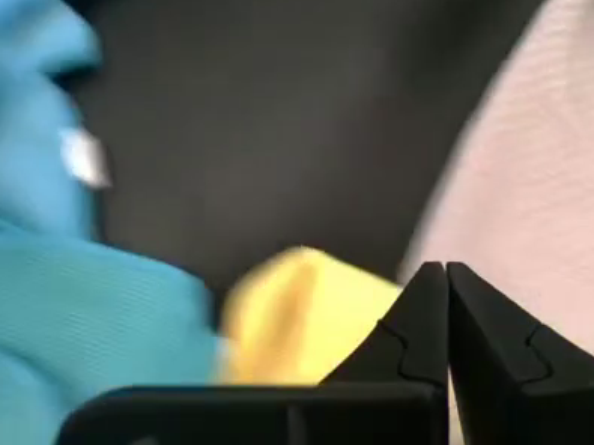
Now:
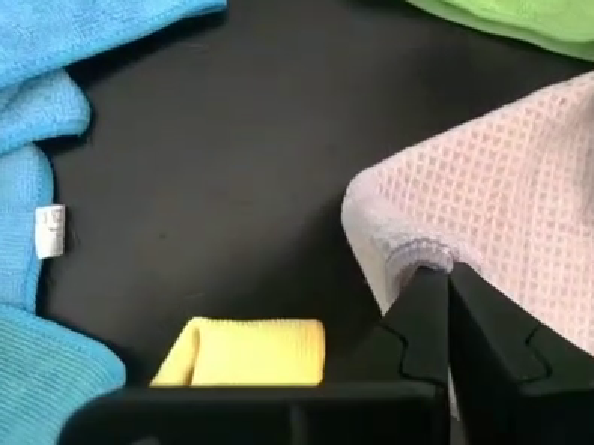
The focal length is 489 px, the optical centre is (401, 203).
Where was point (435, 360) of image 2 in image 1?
on the gripper
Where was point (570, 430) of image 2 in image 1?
on the gripper
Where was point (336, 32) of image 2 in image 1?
out of view
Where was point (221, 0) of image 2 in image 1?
out of view
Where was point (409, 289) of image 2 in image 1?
on the gripper
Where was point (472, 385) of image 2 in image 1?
on the gripper
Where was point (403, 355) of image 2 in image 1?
on the gripper
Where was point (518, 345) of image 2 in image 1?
on the gripper
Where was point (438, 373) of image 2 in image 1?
on the gripper
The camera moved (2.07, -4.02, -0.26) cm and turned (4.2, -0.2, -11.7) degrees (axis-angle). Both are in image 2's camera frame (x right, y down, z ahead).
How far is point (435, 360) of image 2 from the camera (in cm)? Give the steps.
In image 1: it moves with the camera, so can't triangulate
Estimated depth ≈ 6.4 cm
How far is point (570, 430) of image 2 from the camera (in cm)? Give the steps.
In image 1: it moves with the camera, so can't triangulate
Estimated depth ≈ 4.6 cm
